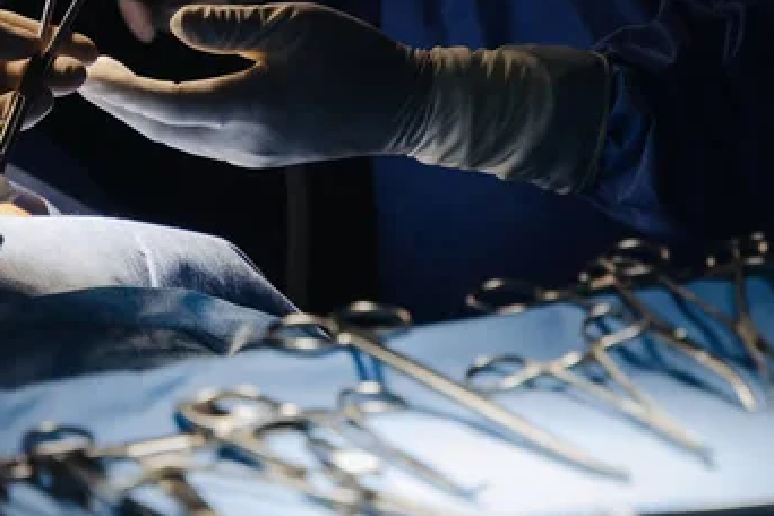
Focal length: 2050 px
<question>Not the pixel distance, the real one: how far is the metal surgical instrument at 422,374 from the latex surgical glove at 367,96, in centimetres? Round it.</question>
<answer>35 cm.</answer>
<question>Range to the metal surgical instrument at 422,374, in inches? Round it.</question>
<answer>35 in.</answer>
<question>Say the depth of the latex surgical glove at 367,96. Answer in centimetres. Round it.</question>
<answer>123 cm.</answer>
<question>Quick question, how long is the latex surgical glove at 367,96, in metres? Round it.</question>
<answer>0.31 m.</answer>
